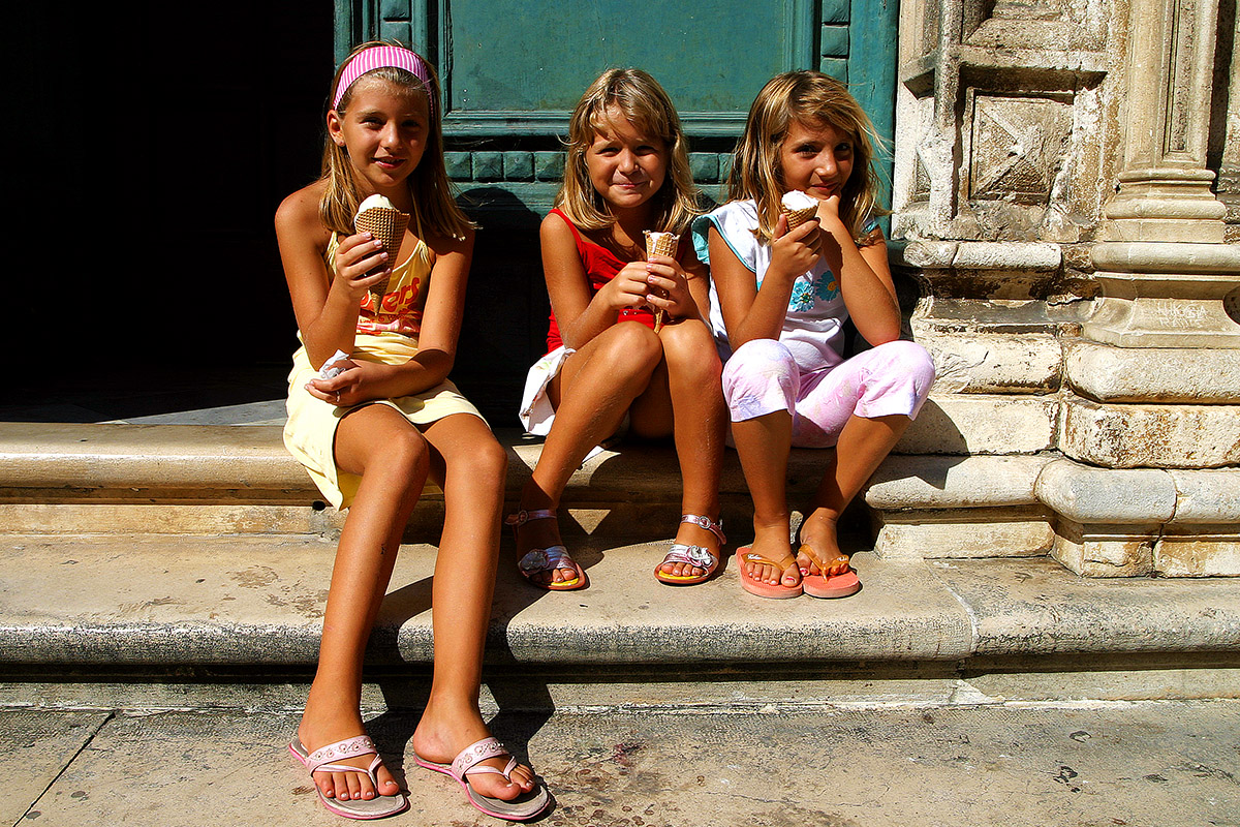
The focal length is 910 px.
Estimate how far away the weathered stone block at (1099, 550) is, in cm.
245.3
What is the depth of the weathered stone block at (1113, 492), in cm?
240.2
